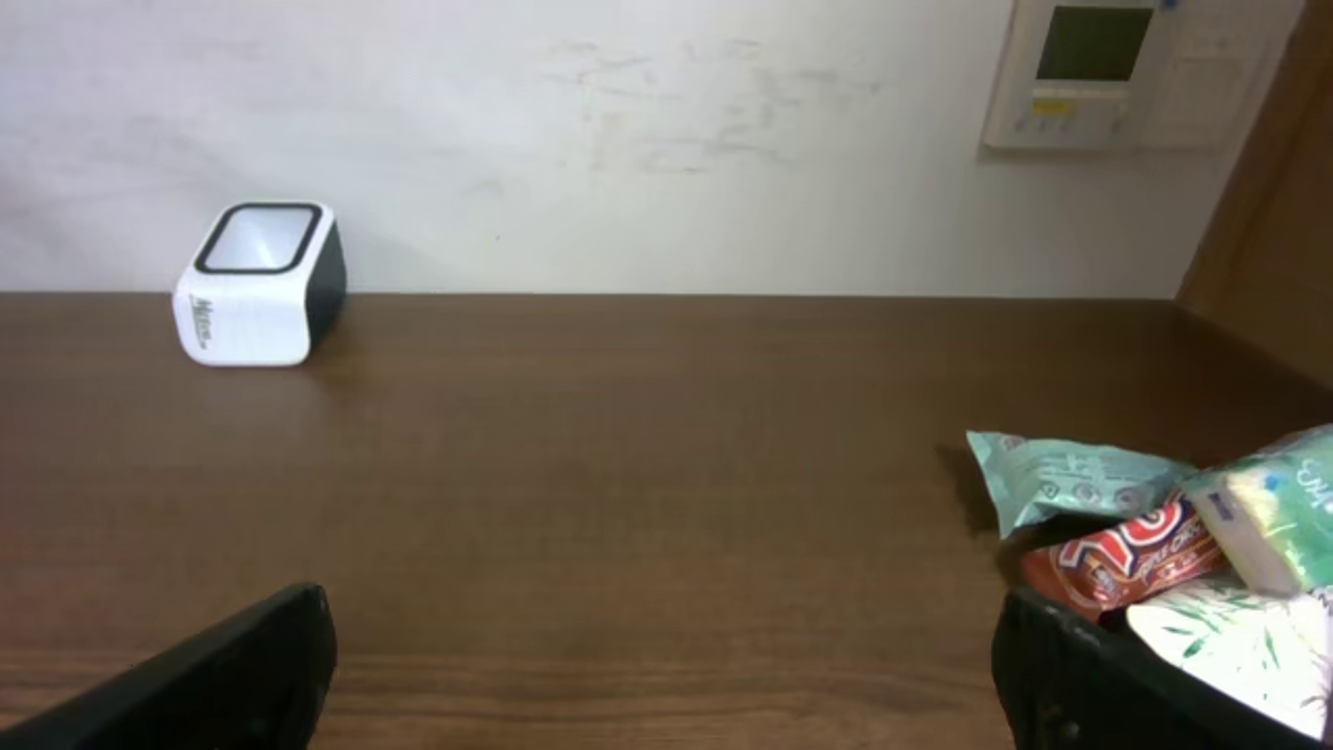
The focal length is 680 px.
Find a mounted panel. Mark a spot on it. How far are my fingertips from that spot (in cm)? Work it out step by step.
Where the fingertips would meet: at (659, 620), depth ~ 9.5 cm
Mounted panel: at (1098, 73), depth ~ 54.9 cm
Forward = object depth - fingertip depth = 54.9 - 9.5 = 45.4 cm
Right of the fingertips ~ 36.0 cm
Down from the fingertips ~ -28.0 cm
Total distance = sqrt(forward**2 + right**2 + down**2) = sqrt(45.4**2 + 36.0**2 + (-28.0)**2) = 64.4 cm
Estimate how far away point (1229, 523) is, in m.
0.282
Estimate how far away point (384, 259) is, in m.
0.604
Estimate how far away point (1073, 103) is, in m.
0.560
